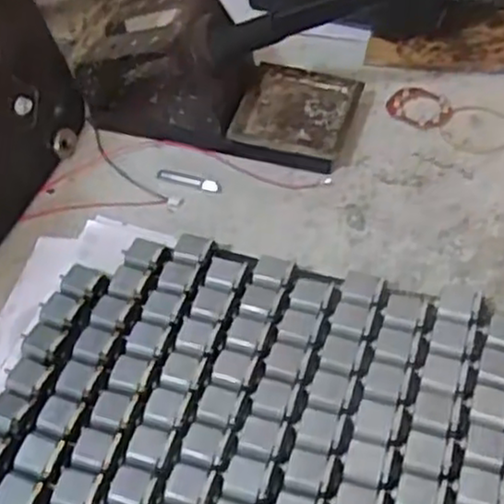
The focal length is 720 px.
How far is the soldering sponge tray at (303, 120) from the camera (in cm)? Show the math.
Endpoints: (242, 97), (349, 125)
Actual span ≈ 6.9 cm
Span in the image = √((349 − 242)² + (125 − 97)²) = 111 px
Depth = focal length × actual span ÷ span in the image = 720 × 6.9 ÷ 111 = 44.8 cm
